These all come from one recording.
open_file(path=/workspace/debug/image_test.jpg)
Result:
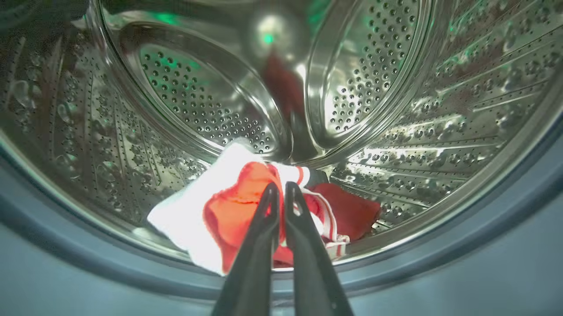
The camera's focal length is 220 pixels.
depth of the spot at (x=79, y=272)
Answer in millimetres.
About 142 millimetres

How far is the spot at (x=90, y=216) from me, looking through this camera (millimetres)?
About 166 millimetres

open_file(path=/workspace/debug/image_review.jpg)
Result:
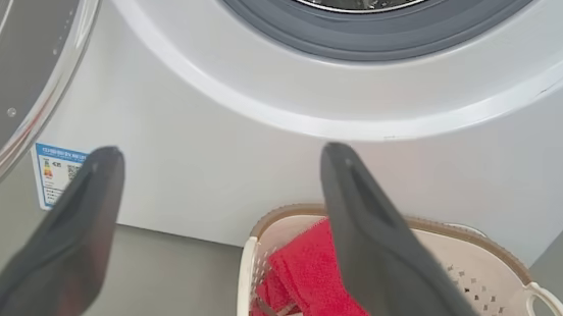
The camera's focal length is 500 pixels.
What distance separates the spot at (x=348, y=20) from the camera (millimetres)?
About 472 millimetres

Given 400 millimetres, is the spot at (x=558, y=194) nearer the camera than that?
No

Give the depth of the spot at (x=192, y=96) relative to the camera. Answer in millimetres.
About 484 millimetres

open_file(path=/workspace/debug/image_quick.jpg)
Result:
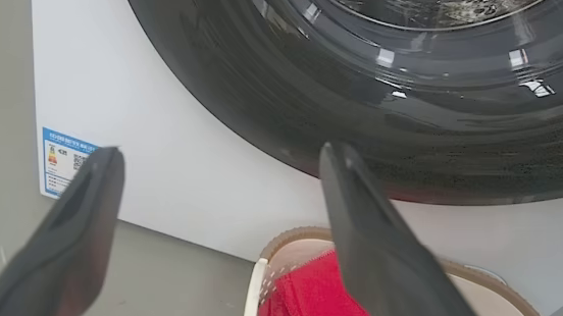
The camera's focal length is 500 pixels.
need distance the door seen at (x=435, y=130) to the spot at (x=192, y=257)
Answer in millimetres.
About 342 millimetres

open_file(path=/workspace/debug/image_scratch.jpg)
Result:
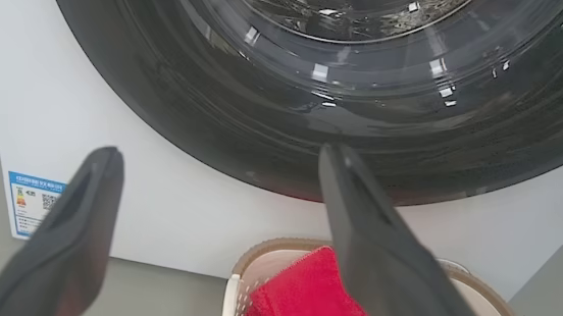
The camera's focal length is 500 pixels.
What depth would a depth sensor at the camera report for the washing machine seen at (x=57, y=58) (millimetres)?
About 423 millimetres

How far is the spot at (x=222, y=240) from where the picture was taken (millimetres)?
About 582 millimetres

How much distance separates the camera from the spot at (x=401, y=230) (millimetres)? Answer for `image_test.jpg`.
About 180 millimetres

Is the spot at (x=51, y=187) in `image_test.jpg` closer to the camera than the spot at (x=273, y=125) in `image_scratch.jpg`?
Yes

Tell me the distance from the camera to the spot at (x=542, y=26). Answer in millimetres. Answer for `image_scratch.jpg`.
About 395 millimetres

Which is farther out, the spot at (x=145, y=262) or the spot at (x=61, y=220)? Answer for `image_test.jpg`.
The spot at (x=145, y=262)

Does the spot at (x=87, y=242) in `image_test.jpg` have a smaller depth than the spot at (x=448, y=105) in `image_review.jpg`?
Yes

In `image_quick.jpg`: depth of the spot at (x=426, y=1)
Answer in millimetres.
About 406 millimetres

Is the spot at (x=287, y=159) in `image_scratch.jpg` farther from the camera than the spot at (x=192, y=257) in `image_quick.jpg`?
No

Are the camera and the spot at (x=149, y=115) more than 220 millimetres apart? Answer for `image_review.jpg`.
Yes

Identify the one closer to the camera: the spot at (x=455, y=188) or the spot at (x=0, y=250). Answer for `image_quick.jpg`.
The spot at (x=455, y=188)

